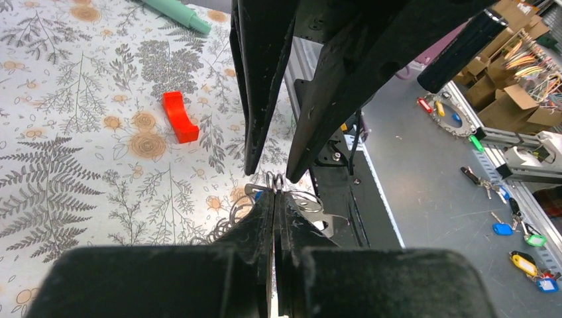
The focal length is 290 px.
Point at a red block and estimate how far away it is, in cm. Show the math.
Pixel: (186, 130)
Edges: (169, 92), (191, 141)
Size in pixels = √((191 - 169)² + (141 - 92)²) = 54 px
Physical size ≈ 7.9 cm
Depth = focal length · physical size / size in pixels = 290 · 7.9 / 54 = 42.4 cm
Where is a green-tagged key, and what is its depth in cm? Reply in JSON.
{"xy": [474, 140], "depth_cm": 70.3}
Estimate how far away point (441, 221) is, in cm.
50.0
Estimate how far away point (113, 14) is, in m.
0.488
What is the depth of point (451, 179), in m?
0.581
